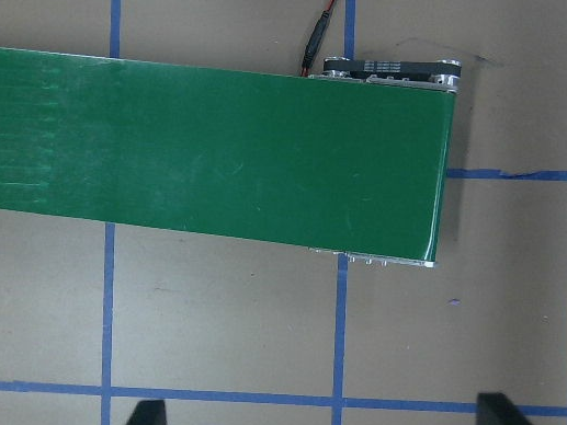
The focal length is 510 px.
What's the distance to the spot at pixel (81, 122) from the camera position?
A) 0.10m B) 0.46m C) 0.22m D) 0.98m
-> B)
Quick check: how far is the spot at pixel (79, 30) from the spot at pixel (122, 200)?
A) 0.21m B) 0.11m C) 0.39m D) 0.06m
-> A)
In the actual world, the spot at pixel (4, 243) is how far from the spot at pixel (93, 415)?
A) 0.33m B) 0.21m
-> B)
If you measured straight from the spot at pixel (40, 221) to the spot at pixel (2, 295) with a ruler, what would you get?
A) 0.09m B) 0.03m C) 0.05m
-> A)
Checking: how far is the spot at pixel (4, 243) from my camera right now?
A) 3.33m B) 0.54m C) 0.99m D) 1.82m
-> B)
